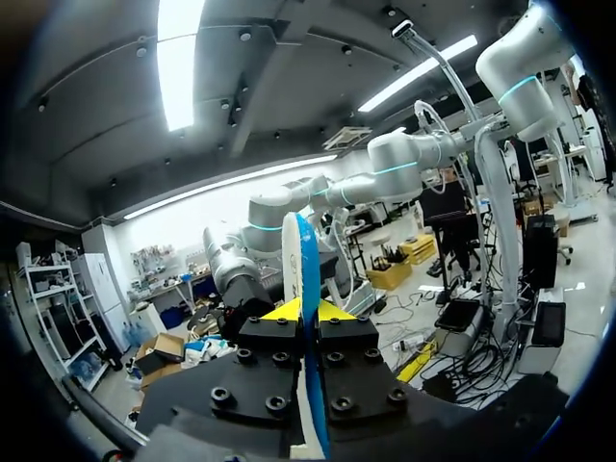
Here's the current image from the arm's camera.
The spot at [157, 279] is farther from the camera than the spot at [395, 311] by 192 centimeters.
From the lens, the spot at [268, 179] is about 505 centimeters away.
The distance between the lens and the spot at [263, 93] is 241 centimeters.
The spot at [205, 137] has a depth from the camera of 351 centimeters.
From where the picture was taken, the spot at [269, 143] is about 480 centimeters away.
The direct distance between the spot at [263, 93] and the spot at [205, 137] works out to 185 centimeters.
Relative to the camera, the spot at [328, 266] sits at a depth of 147 centimeters.
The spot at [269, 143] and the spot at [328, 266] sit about 425 centimeters from each other.
